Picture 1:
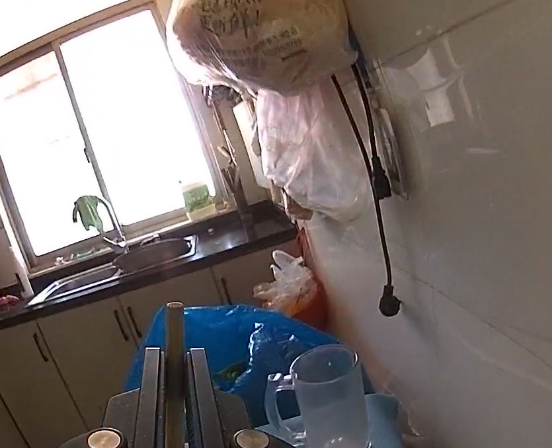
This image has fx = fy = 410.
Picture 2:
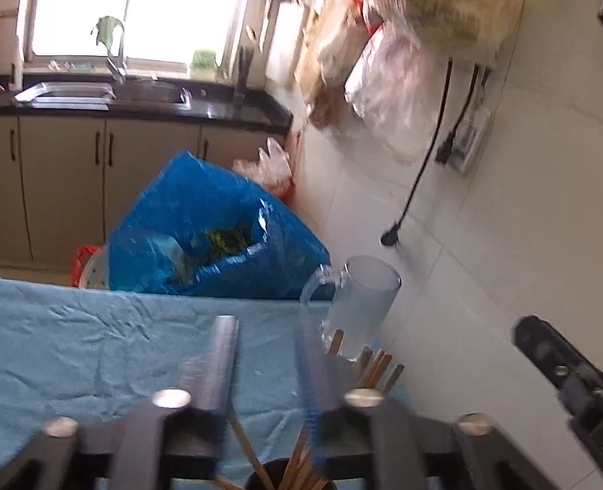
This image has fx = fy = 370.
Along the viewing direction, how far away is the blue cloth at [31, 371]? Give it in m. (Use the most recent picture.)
0.35
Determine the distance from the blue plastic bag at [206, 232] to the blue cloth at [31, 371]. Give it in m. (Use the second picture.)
0.52
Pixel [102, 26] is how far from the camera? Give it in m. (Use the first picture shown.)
1.85
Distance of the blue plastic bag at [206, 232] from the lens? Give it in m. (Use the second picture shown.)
0.83
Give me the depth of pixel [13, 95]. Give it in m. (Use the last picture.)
1.11
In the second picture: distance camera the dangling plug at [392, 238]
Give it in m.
0.72
